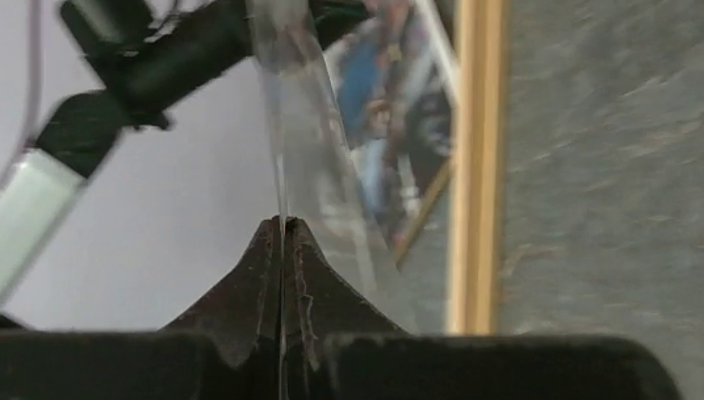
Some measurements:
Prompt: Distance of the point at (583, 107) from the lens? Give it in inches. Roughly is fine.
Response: ~11 inches

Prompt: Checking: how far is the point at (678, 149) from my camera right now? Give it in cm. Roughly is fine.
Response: ~23 centimetres

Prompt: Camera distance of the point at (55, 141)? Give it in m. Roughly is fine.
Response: ~0.44 metres

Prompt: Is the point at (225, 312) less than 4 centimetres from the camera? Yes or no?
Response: No

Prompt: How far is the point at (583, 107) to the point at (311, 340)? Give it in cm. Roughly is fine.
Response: ~24 centimetres

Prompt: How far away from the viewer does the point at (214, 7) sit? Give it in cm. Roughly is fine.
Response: ~45 centimetres

